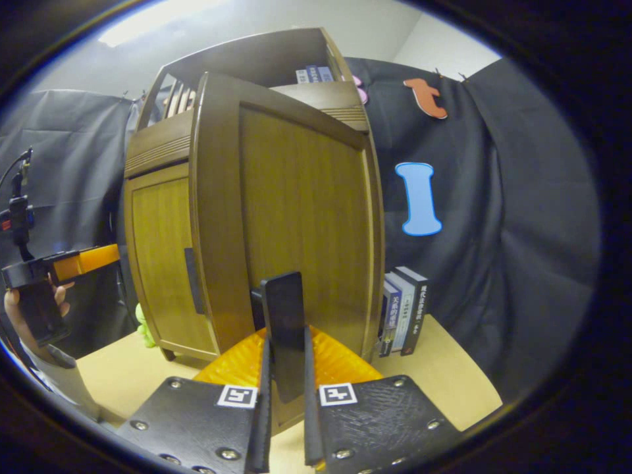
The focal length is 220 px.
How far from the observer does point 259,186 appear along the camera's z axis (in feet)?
0.50

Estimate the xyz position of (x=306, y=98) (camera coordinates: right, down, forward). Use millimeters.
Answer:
(-7, -303, 324)

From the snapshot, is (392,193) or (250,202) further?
(392,193)

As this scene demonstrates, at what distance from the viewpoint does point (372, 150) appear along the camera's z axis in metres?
0.33

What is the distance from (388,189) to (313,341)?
748 mm

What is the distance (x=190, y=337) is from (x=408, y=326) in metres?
0.60

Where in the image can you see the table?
[457, 382]

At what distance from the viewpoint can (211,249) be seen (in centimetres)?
11.7

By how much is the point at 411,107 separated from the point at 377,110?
0.18 meters

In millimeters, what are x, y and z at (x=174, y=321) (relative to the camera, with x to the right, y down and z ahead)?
(-341, 238, 391)

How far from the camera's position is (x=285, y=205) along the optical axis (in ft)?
0.56

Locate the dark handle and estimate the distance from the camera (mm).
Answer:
(284, 329), 119 mm

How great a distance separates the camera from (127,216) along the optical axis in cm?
35.9

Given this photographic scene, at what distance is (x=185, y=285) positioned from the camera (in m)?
0.38

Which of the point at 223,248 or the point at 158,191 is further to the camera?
the point at 158,191

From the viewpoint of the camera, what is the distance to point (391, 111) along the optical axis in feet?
2.33

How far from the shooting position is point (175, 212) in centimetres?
35.7

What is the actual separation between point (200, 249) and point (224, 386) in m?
0.09

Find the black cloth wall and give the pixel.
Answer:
(497,217)

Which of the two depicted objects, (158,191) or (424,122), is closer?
(158,191)
